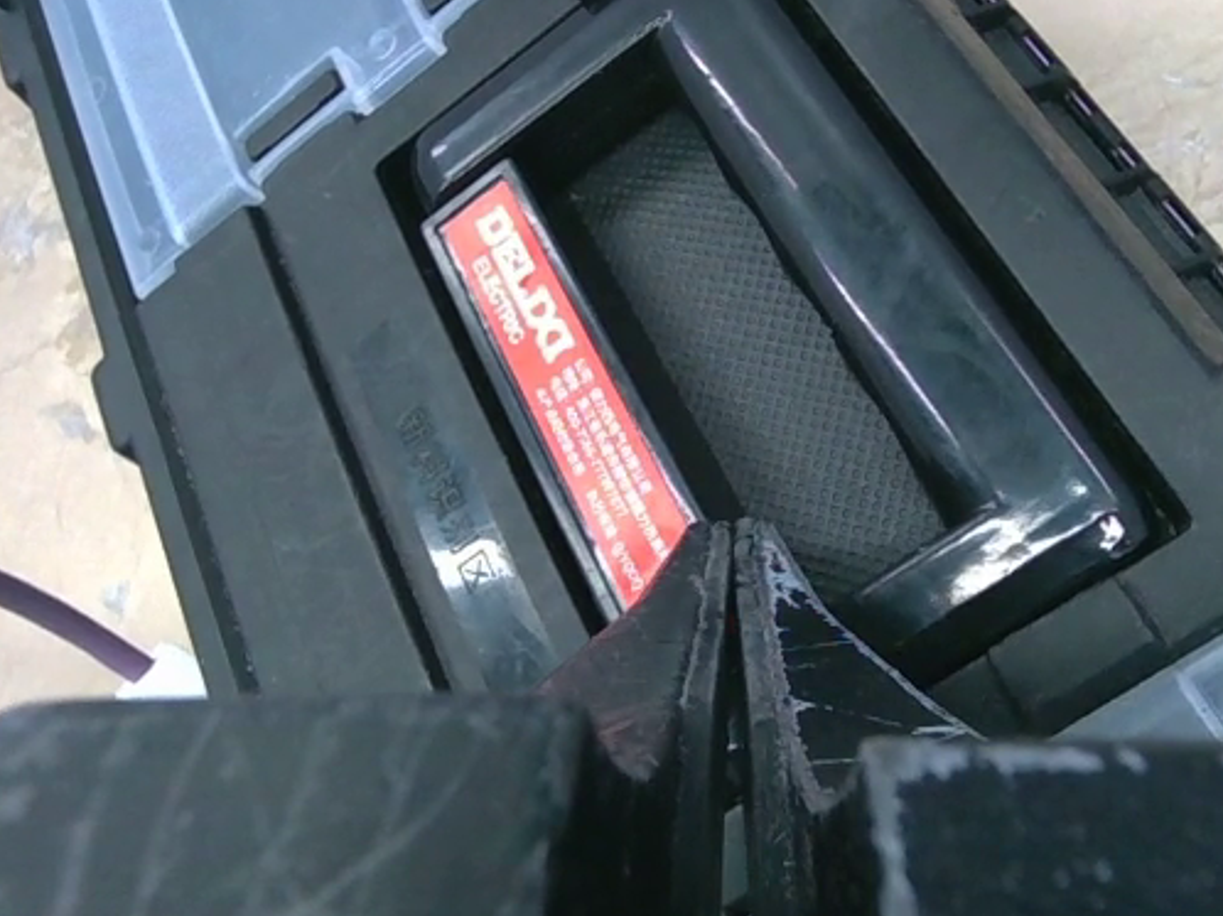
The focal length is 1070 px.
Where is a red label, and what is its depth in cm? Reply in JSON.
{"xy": [634, 514], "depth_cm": 15.6}
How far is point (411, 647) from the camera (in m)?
0.163
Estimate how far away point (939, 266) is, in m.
0.151
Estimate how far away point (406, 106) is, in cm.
18.9
